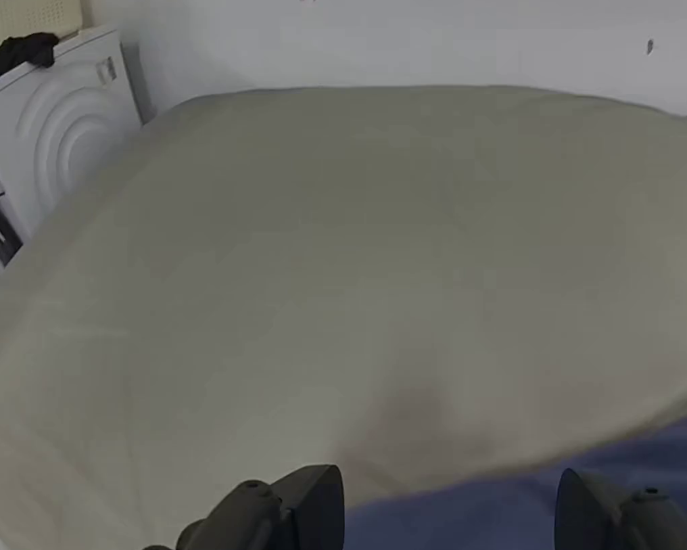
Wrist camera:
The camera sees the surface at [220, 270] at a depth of 43 cm.
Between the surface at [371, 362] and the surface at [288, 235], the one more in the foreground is the surface at [371, 362].
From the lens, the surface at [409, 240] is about 42 cm away.
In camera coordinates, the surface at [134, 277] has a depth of 46 cm.
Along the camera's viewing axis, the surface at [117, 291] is 45 cm out.
